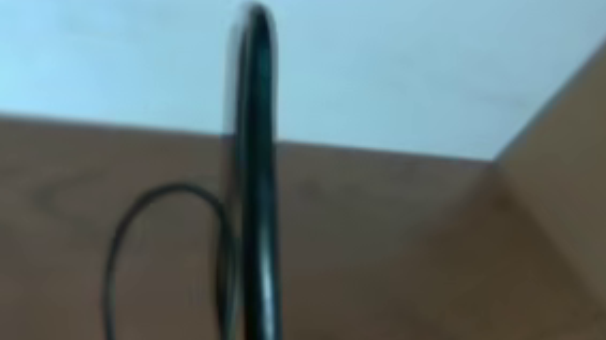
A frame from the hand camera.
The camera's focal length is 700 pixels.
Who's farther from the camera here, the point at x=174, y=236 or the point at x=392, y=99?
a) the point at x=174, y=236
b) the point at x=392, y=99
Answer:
b
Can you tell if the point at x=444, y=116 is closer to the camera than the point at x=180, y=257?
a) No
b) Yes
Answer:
a
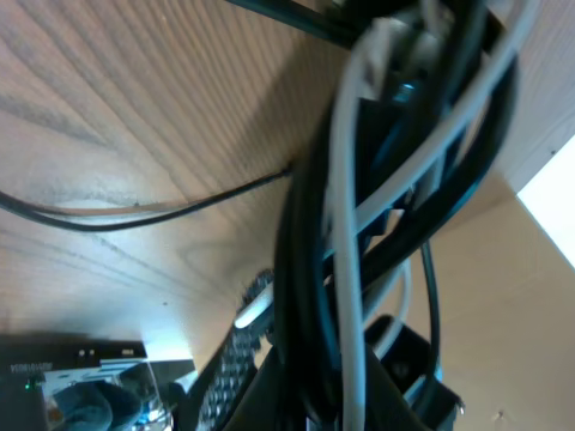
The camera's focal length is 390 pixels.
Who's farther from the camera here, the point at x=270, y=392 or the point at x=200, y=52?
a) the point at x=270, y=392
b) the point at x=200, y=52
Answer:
b
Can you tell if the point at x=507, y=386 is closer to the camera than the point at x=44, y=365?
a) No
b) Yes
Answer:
a
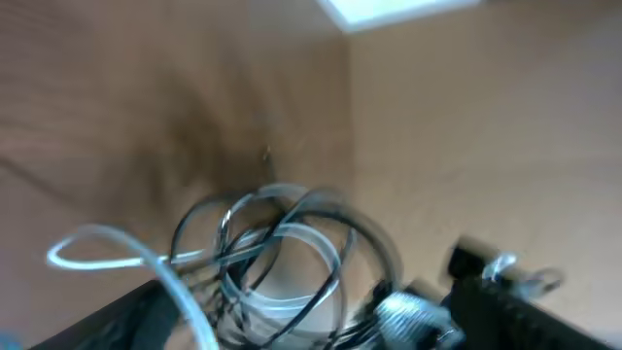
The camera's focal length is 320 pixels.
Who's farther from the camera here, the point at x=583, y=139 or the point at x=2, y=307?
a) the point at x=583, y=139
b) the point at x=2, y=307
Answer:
a
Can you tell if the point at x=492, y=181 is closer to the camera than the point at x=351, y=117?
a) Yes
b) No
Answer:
a
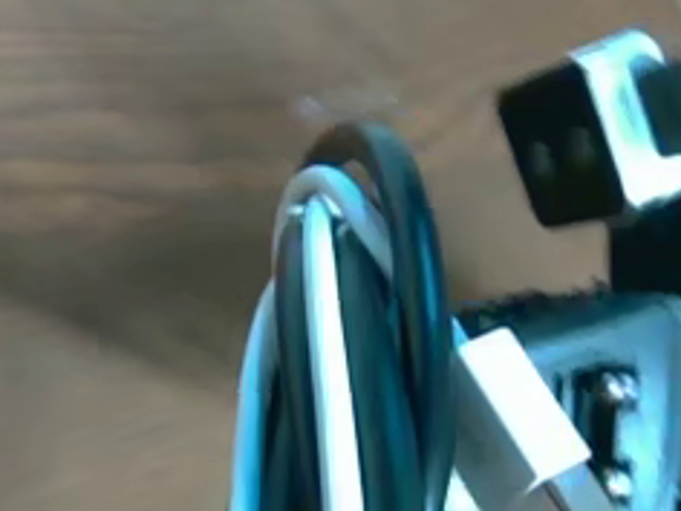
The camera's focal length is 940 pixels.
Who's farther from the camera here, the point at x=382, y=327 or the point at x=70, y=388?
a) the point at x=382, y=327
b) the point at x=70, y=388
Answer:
b
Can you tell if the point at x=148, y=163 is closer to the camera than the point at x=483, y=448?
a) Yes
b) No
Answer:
b
